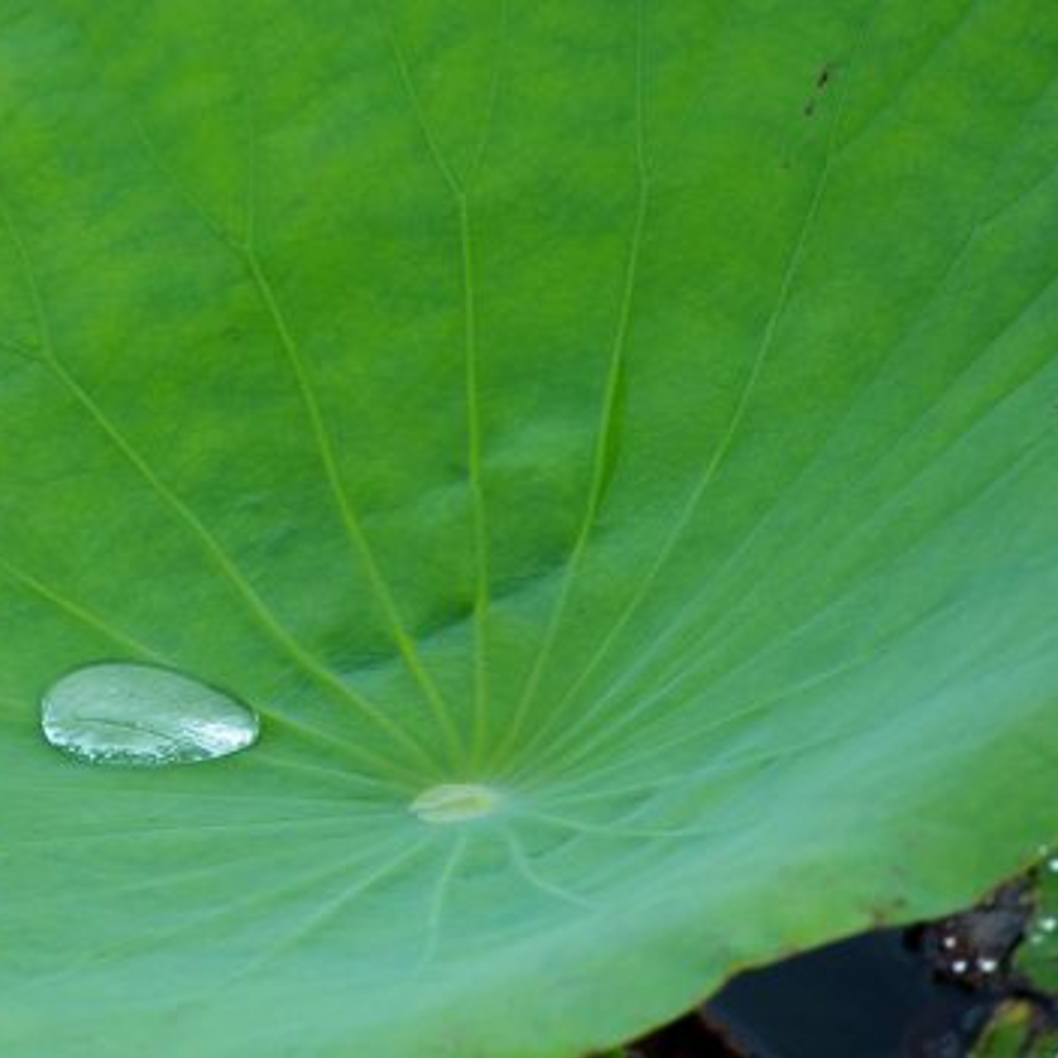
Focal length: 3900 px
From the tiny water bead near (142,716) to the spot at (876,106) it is 6.9 inches.
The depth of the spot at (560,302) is 28.2 inches.
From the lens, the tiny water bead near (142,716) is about 27.2 inches away.
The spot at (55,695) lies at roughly 27.3 inches from the camera.
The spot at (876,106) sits 27.9 inches from the camera.
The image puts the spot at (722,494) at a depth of 27.1 inches.
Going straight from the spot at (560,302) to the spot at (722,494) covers 2.0 inches.
